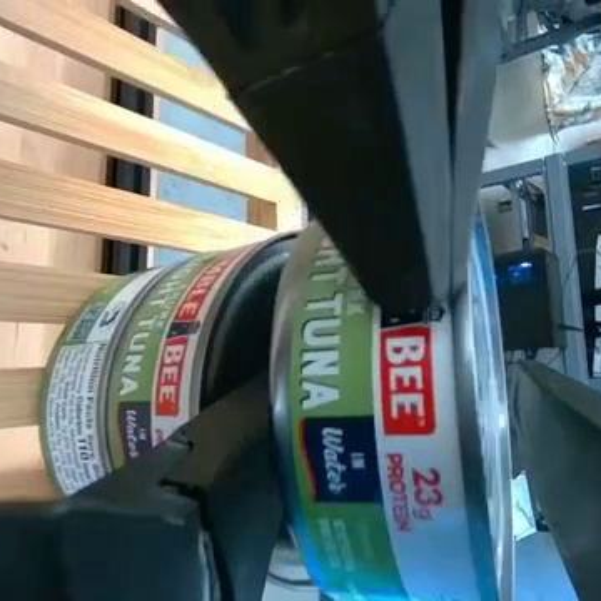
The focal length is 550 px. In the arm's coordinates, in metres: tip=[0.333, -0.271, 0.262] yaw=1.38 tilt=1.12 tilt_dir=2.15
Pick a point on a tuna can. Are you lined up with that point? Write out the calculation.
Tuna can: at (389, 383)
Going straight down, the gripper lands at: (92, 418)
Offset right in the picture ≈ -0.027 m, ignoring height (the point only appears right of the landing spot because of the viewpoint)
Offset up in the picture ≈ -0.003 m
Picture right, in the arm's axes = (cos(yaw), sin(yaw)) = (cos(1.38), sin(1.38)) = (0.190, 0.982)
Picture up, in the arm's axes = (-sin(yaw), cos(yaw)) = (-0.982, 0.190)
Move = offset right × picture right + offset up × picture up = -0.027 × (0.190, 0.982) + (-0.003) × (-0.982, 0.190) = (-0.002, -0.027) m
New position = tip + move = (0.333, -0.271) + (-0.002, -0.027) = (0.331, -0.298) m
Distance to move = √((-0.002)² + (-0.027)²) = 0.027 m
Lined up (within 0.02 m)? 0.027 ≥ 0.02, so no
